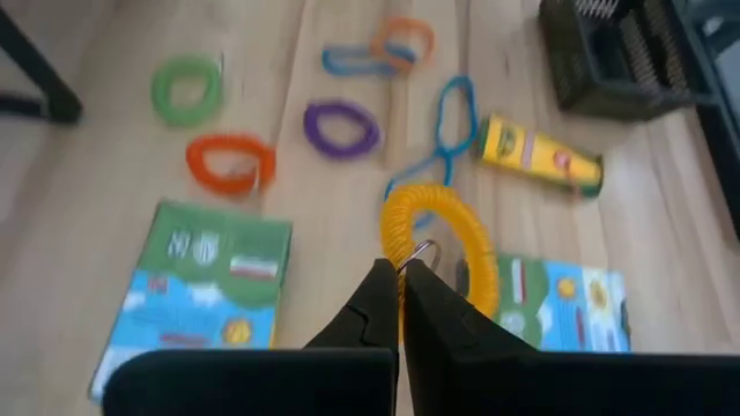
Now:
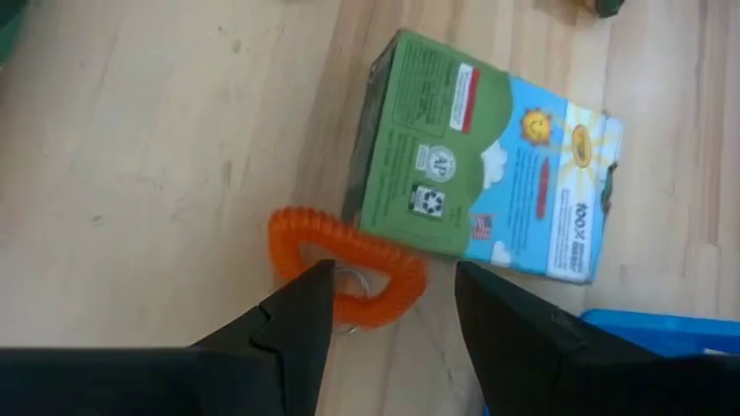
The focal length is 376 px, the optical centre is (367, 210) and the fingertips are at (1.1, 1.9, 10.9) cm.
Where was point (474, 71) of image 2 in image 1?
[521, 263]
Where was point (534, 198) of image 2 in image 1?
[576, 334]
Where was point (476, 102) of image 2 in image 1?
[526, 282]
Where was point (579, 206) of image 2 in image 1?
[608, 332]
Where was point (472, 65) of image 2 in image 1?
[519, 259]
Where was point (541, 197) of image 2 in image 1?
[580, 332]
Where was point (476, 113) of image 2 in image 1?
[528, 289]
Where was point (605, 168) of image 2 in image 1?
[618, 304]
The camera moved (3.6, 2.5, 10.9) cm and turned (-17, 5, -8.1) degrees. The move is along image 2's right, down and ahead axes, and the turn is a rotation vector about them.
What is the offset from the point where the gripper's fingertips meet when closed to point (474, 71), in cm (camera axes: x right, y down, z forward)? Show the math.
In image 1: (521, 263)
Lens distortion: small
Without the rotation = (521, 263) rotated by (17, -5, 8.1) degrees = (482, 169)
Disparity in y = 169 - 71 = 98 px
Pixels from centre = 169 - 210 = -41 px
Depth = (focal length * move down - pixels from centre * move ahead) / disparity = (376 * 2.5 - (-41) * 10.9) / 98 = (940 - (-446.9)) / 98 = 1386.9 / 98 = 14.2 cm
Right of the camera = (x - centre x) * depth / focal length = (474 - 367) * 14.2 / 376 = 4.0 cm
Down from the camera = (y - centre y) * depth / focal length = (71 - 210) * 14.2 / 376 = -5.2 cm
Offset = (right, down, depth) - fingertips = (4.0, -5.2, 14.2) - (1.1, 1.9, 10.9) = (2.9, -7.1, 3.3) cm
Would closing now pinch that exact spot? no
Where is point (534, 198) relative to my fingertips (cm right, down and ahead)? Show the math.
In image 1: (576, 334)
Lens distortion: too large to triangulate
Estimated depth ~ 14.0 cm
Right of the camera = (x - centre x) * depth / focal length = (534 - 367) * 14.0 / 376 = 6.2 cm
Down from the camera = (y - centre y) * depth / focal length = (198 - 210) * 14.0 / 376 = -0.4 cm
Offset = (right, down, depth) - fingertips = (6.2, -0.4, 14.0) - (1.1, 1.9, 10.9) = (5.1, -2.3, 3.1) cm
Would closing now pinch that exact spot? no
